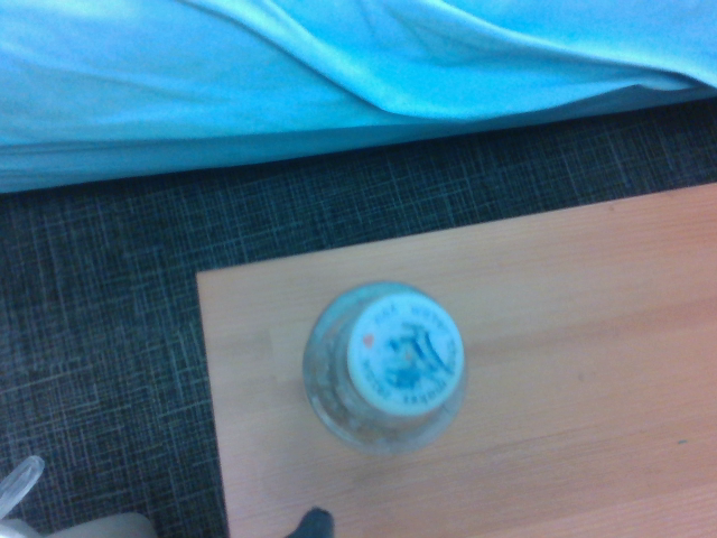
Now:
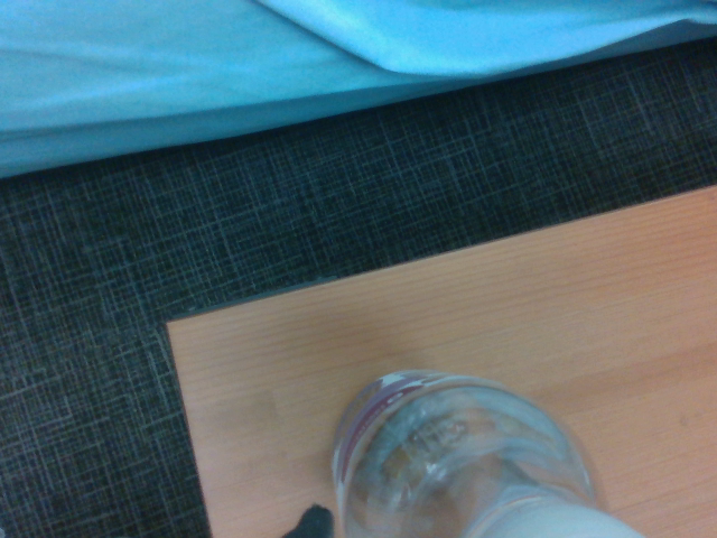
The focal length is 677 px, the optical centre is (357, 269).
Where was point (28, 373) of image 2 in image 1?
[64, 361]
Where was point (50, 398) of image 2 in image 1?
[82, 384]
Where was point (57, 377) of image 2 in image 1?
[89, 366]
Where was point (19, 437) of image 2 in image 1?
[50, 417]
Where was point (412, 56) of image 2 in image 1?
[407, 101]
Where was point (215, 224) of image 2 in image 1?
[238, 240]
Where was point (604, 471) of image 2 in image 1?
[517, 408]
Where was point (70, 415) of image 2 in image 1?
[97, 401]
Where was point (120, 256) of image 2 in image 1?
[154, 263]
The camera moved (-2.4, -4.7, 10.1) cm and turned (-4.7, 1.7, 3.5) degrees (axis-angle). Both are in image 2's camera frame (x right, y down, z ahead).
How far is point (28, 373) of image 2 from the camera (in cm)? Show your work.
Same point in image 1: (64, 361)
Lens distortion: small
Corrected for the turn = (64, 361) rotated by (4.7, -1.7, -3.5) degrees = (47, 324)
Parallax in y = 324 - 373 = -49 px
Pixels from centre = 324 - 269 = 55 px
Depth = (focal length × move down - pixels from centre × move ahead) / parallax = (677 × (-4.7) - 55 × 10.1) / (-49) = (-3181.9 - 555.5) / (-49) = -3737.4 / (-49) = 76.3 cm
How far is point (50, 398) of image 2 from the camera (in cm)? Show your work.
Same point in image 1: (82, 384)
Lens distortion: small
Corrected for the turn = (82, 384) rotated by (4.7, -1.7, -3.5) degrees = (68, 346)
Parallax in y = 346 - 398 = -52 px
Pixels from centre = 346 - 269 = 77 px
Depth = (focal length × move down - pixels from centre × move ahead) / parallax = (677 × (-4.7) - 77 × 10.1) / (-52) = (-3181.9 - 777.7) / (-52) = -3959.6 / (-52) = 76.1 cm
